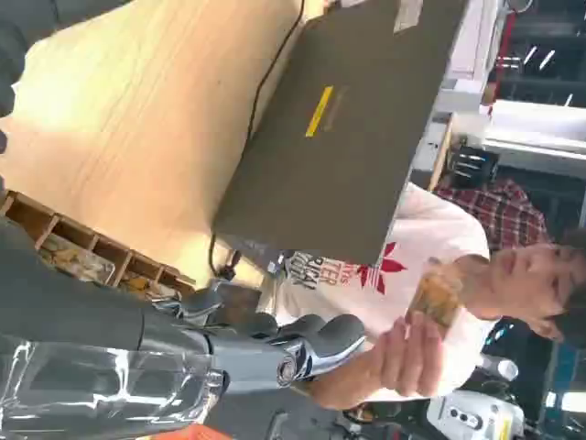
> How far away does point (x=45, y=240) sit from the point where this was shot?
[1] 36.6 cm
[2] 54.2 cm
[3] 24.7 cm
3
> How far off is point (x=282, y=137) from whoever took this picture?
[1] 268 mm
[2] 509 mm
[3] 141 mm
2
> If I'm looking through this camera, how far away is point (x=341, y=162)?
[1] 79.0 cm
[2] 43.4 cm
2
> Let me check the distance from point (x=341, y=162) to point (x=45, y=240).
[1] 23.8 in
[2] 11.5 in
2
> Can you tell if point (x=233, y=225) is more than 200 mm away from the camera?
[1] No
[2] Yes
2
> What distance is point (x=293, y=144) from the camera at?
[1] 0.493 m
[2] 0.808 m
1
